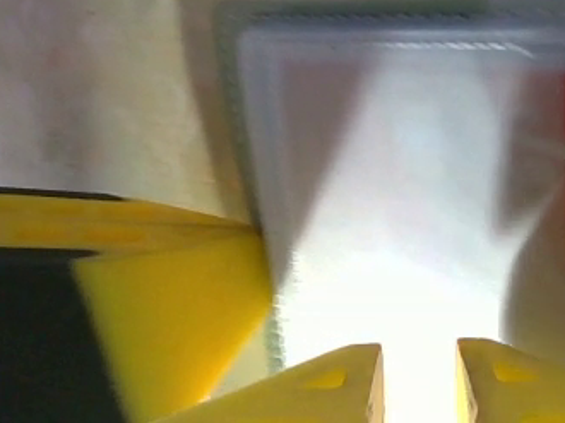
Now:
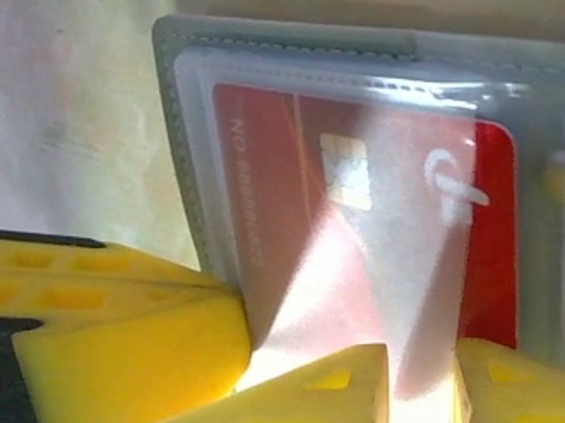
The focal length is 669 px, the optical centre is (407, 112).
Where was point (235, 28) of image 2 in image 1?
out of view
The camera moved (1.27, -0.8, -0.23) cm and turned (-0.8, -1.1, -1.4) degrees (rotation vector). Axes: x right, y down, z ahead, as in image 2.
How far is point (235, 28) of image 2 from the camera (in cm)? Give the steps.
In image 1: out of view, so can't triangulate
Estimated depth ≈ 11.7 cm
